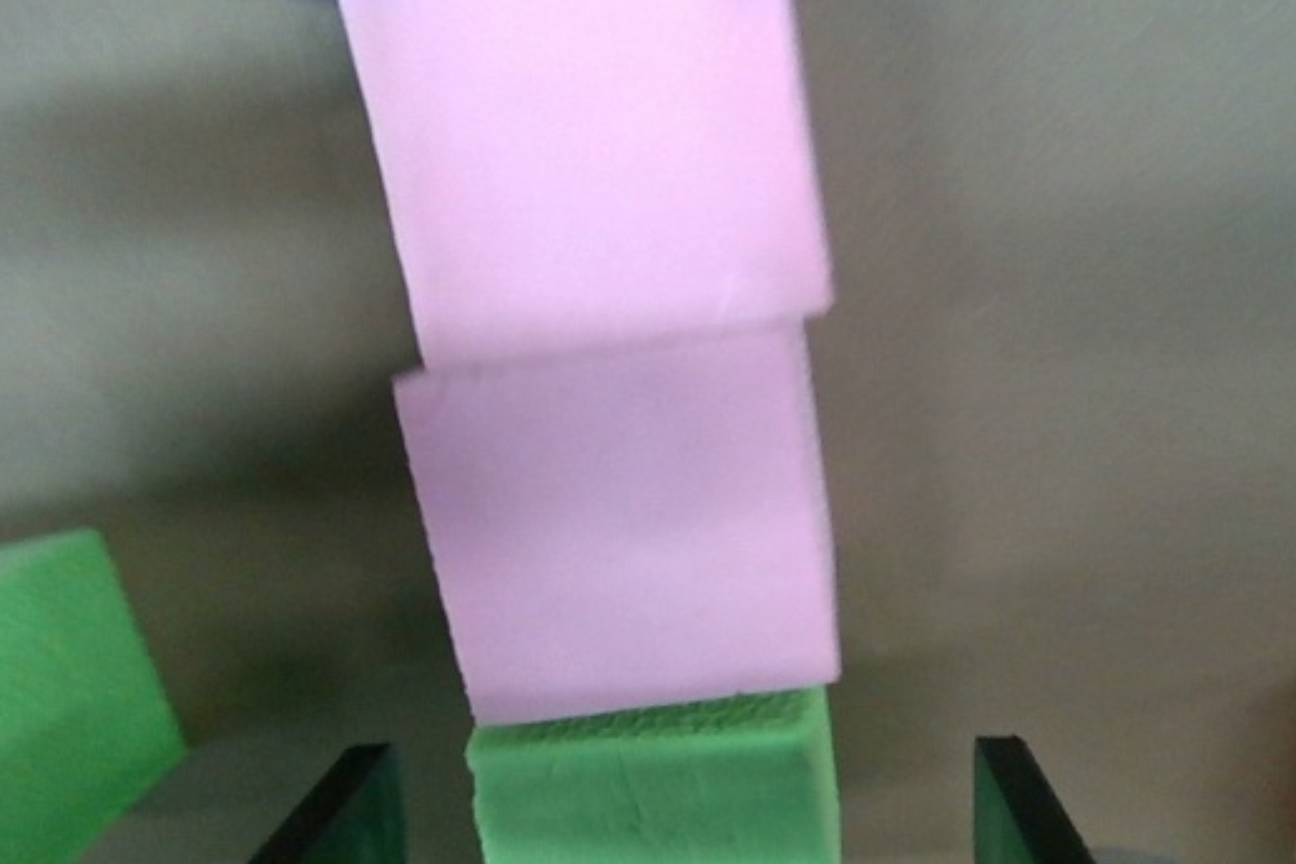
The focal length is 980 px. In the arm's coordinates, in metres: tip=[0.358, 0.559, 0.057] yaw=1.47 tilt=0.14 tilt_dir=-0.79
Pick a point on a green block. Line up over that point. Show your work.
Green block: at (664, 860)
Going straight down, the gripper lands at: (693, 751)
Error right in the picture ≈ -0.005 m
Error up in the picture ≈ -0.019 m
Picture right, in the arm's axes = (cos(yaw), sin(yaw)) = (cos(1.47), sin(1.47)) = (0.101, 0.995)
Picture up, in the arm's axes = (-sin(yaw), cos(yaw)) = (-0.995, 0.101)
Move = error right × picture right + error up × picture up = -0.005 × (0.101, 0.995) + (-0.019) × (-0.995, 0.101) = (0.018, -0.007) m
New position = tip + move = (0.358, 0.559) + (0.018, -0.007) = (0.376, 0.552) m
Distance to move = √(0.018² + (-0.007)²) = 0.019 m
Lined up before the move (within 0.02 m)? 0.019 < 0.02, so yes
